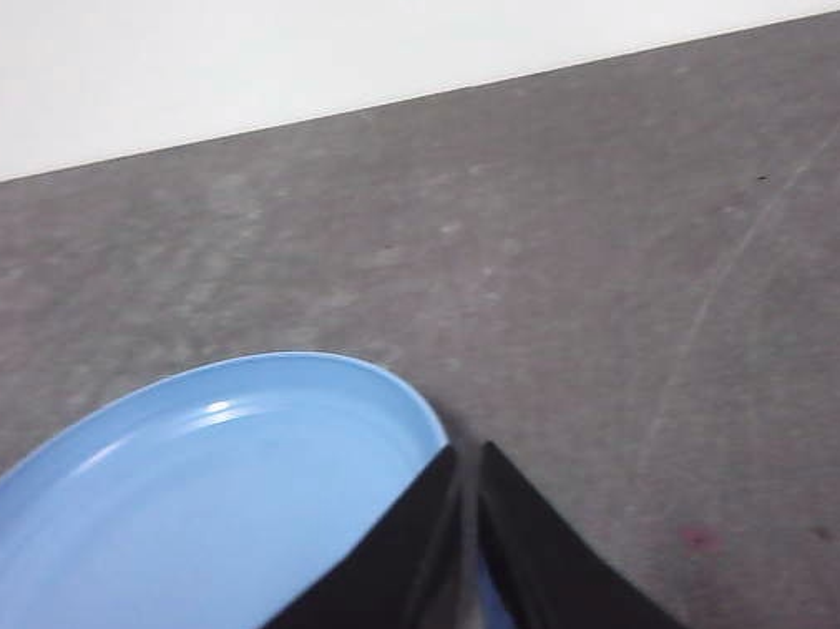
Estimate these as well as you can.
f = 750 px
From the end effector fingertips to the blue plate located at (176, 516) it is 22.6 cm.
